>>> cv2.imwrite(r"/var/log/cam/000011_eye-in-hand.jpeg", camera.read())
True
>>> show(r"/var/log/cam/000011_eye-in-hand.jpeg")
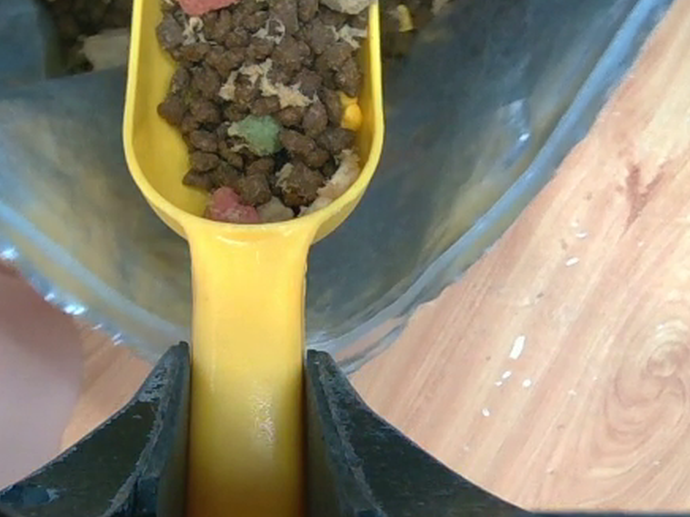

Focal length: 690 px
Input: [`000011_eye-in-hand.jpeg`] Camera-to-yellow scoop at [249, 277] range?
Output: 12.9 cm
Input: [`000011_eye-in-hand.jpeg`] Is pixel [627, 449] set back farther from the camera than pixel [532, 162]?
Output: Yes
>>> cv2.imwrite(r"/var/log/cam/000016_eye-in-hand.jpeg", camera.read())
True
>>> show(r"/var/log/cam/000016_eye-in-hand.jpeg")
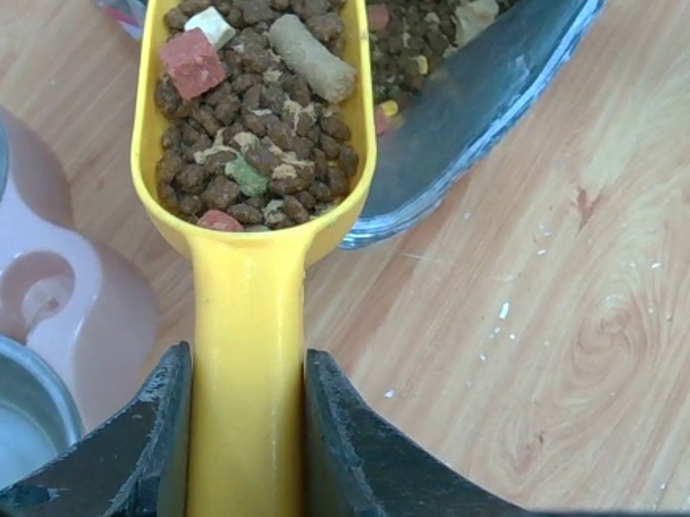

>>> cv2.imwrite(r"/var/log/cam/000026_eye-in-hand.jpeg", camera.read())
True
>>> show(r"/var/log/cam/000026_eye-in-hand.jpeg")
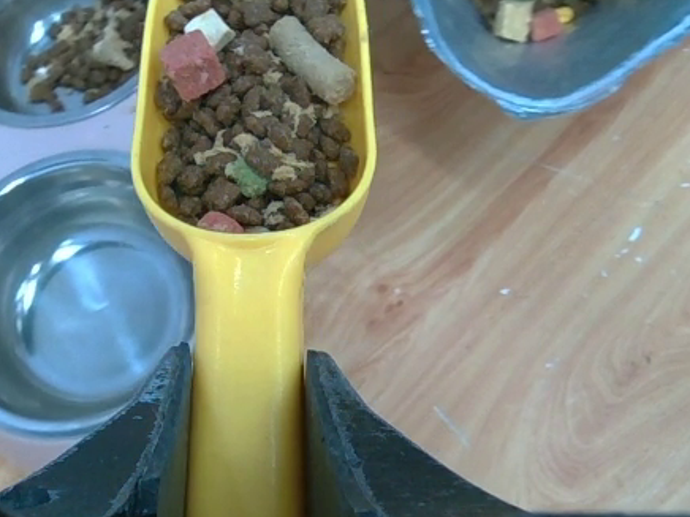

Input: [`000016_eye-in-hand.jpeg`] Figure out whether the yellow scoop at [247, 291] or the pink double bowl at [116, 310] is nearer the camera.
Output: The yellow scoop
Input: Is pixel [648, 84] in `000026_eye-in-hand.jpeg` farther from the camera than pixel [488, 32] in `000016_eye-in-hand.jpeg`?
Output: Yes
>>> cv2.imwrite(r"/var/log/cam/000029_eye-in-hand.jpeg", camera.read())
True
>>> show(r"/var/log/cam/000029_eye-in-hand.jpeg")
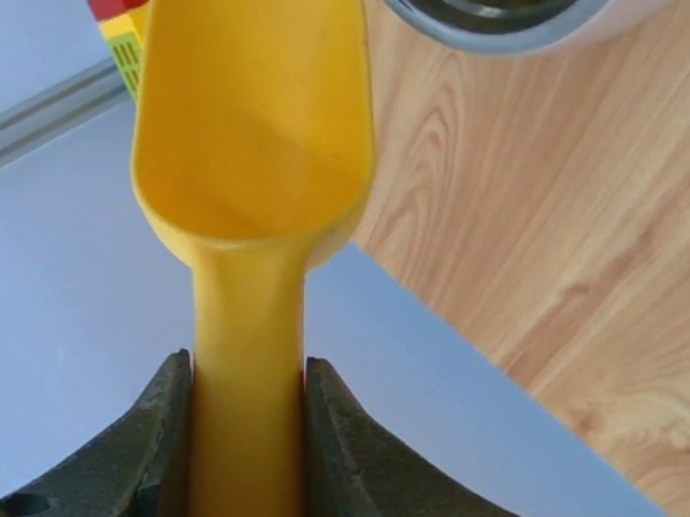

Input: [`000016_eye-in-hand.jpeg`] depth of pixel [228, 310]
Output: 13.3 cm
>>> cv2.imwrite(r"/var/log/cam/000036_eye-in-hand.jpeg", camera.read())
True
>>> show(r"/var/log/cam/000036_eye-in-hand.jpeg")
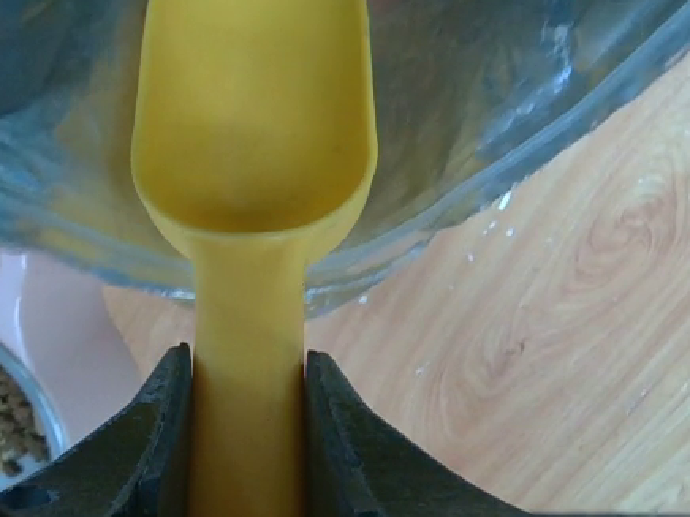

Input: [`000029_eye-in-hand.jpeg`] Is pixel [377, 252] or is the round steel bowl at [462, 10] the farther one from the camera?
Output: Pixel [377, 252]
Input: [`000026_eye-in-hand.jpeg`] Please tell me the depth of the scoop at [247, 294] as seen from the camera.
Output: 13.6 cm
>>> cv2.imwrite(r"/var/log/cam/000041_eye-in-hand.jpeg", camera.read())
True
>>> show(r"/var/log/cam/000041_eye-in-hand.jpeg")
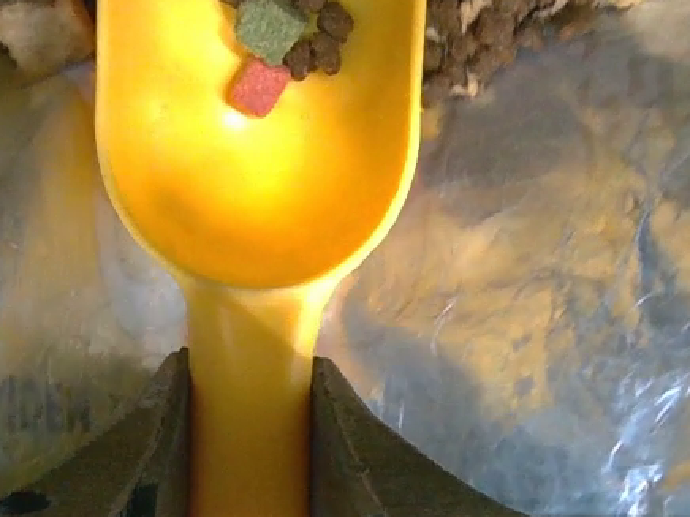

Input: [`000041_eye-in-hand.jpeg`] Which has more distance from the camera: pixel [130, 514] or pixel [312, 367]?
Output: Pixel [312, 367]
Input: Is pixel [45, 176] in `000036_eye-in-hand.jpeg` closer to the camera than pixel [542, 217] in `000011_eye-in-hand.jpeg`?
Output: Yes
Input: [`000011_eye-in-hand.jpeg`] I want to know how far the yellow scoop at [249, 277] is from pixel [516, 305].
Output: 15.8 cm
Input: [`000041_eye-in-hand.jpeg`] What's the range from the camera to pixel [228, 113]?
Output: 13.4 cm
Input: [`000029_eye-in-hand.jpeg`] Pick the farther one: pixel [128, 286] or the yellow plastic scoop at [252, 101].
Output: Pixel [128, 286]
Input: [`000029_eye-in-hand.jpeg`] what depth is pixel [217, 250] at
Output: 13.8 cm
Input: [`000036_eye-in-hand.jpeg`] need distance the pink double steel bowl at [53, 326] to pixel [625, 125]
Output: 24.1 cm
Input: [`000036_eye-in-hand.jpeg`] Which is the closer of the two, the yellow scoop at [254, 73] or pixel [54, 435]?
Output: The yellow scoop at [254, 73]
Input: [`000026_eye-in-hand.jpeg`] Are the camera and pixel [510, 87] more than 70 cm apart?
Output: No
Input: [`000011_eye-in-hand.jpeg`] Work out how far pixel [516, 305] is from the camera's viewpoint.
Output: 26.4 cm
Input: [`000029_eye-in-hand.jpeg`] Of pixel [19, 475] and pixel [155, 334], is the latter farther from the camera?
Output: Yes
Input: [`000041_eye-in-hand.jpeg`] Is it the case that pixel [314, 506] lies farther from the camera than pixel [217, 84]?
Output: No
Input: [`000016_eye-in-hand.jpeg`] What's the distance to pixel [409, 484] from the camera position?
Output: 8.0 cm
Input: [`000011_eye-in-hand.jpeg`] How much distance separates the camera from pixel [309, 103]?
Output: 15.6 cm
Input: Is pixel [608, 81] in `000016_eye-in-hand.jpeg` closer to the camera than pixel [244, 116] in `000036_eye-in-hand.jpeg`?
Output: No
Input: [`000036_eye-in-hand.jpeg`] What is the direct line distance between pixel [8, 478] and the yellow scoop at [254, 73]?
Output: 27.7 cm
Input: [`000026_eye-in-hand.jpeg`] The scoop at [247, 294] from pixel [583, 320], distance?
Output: 23.8 cm
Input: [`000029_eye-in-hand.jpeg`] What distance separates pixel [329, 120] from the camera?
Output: 16.2 cm
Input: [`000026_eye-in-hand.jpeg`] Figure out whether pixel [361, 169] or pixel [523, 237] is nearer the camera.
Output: Pixel [361, 169]
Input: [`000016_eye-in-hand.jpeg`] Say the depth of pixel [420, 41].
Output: 34.1 cm
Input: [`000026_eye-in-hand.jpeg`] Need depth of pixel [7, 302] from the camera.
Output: 30.9 cm
